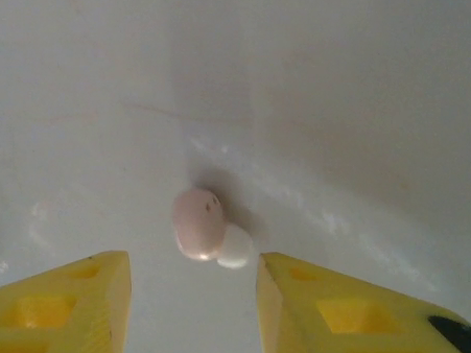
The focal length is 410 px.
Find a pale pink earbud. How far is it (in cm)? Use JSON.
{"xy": [205, 234], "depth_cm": 11.9}
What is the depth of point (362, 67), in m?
0.095
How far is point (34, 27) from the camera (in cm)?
14.0
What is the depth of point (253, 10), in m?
0.103
